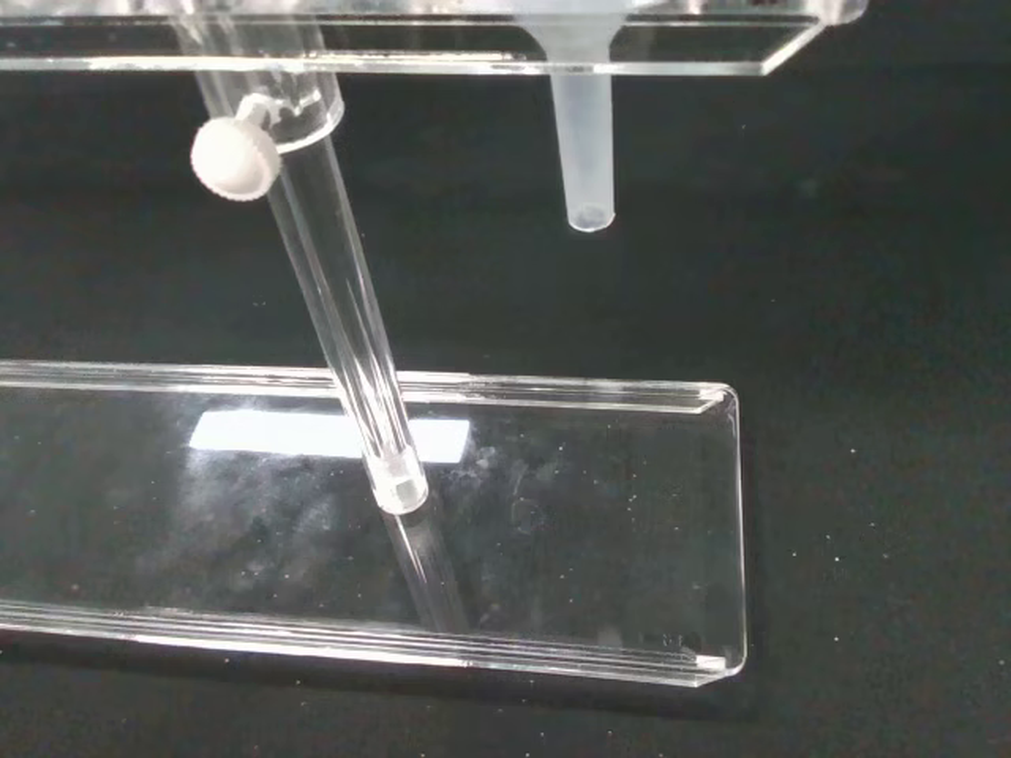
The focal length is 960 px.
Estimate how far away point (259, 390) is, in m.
0.324
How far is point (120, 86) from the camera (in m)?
0.463
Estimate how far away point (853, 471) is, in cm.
28.4
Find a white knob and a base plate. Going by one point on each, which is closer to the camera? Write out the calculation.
White knob: at (233, 157), depth ~ 15.7 cm
Base plate: at (187, 506), depth ~ 29.5 cm
Depths: 15.7 < 29.5
Answer: white knob
